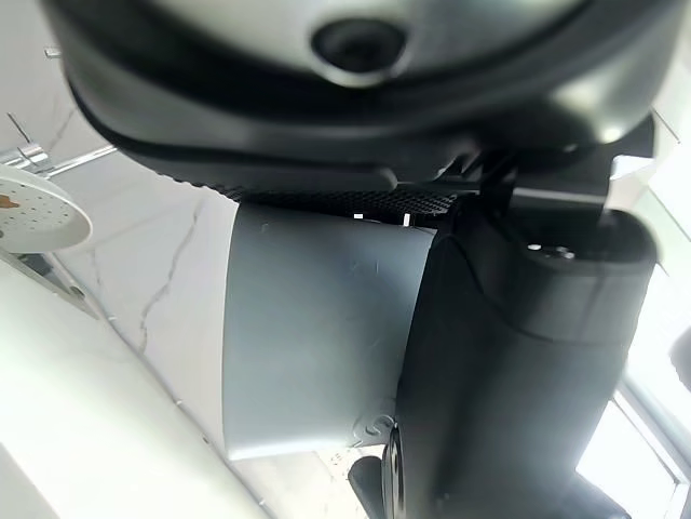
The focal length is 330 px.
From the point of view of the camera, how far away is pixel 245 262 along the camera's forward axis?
88 millimetres

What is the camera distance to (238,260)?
0.087 m

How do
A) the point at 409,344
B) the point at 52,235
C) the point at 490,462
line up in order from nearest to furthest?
the point at 490,462, the point at 409,344, the point at 52,235

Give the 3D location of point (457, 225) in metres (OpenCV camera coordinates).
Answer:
(0.019, -0.010, 0.066)

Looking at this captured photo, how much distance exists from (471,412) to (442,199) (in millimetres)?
47

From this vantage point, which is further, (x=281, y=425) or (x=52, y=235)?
(x=52, y=235)

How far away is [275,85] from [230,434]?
84 millimetres

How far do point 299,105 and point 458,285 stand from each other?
0.140 feet

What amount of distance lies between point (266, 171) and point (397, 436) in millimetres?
76

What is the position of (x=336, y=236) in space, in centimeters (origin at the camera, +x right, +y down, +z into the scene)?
(-0.7, -1.1, 9.7)

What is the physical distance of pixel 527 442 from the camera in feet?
0.203

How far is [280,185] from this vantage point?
6.8cm

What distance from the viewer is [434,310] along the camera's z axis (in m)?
0.074

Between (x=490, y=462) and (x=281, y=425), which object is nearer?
(x=490, y=462)

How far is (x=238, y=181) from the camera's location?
0.216 feet

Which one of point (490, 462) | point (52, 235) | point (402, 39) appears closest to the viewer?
point (402, 39)

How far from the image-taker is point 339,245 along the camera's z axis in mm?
96

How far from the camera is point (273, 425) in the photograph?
9.0 centimetres

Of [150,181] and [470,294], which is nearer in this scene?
[470,294]

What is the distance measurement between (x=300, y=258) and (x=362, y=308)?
0.89 inches

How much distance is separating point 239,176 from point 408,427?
2.84 inches

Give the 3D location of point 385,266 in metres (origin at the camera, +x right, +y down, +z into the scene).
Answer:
(0.007, -0.002, 0.096)

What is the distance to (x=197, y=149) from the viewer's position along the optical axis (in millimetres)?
57
